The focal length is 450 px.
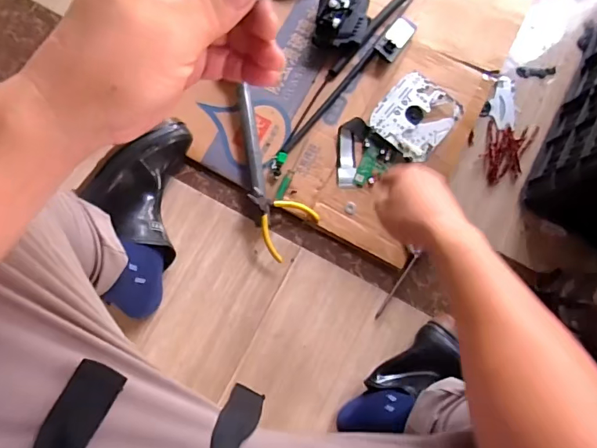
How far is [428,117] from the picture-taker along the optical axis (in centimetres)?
73.0

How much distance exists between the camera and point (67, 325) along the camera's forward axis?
300 mm

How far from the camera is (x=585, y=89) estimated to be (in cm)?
74.0

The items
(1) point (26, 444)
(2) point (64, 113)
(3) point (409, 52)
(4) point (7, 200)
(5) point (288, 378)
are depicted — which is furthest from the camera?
(3) point (409, 52)

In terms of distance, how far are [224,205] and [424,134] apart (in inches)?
13.46

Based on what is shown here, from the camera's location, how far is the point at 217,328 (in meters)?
0.711

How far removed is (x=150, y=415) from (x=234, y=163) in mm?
478

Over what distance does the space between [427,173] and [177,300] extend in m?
0.442

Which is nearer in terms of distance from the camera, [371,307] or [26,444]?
[26,444]

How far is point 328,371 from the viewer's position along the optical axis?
2.339 feet

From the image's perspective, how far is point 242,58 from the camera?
270mm

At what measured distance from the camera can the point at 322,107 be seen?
2.479ft

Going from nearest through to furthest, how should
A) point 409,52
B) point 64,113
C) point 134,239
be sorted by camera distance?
point 64,113 → point 134,239 → point 409,52

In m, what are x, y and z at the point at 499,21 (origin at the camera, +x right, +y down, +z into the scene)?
(0.339, -0.343, 0.767)

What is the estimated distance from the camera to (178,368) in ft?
2.264

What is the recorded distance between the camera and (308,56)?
2.526ft

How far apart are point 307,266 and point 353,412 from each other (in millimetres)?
227

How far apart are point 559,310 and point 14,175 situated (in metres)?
0.736

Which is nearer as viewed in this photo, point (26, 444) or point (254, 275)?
point (26, 444)

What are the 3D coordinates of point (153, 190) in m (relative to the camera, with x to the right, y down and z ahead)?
(-0.226, -0.052, 0.708)

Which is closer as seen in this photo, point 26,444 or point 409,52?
point 26,444

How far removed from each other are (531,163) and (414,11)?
0.331m

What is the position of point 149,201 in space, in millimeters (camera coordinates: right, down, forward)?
(-228, -34, 697)
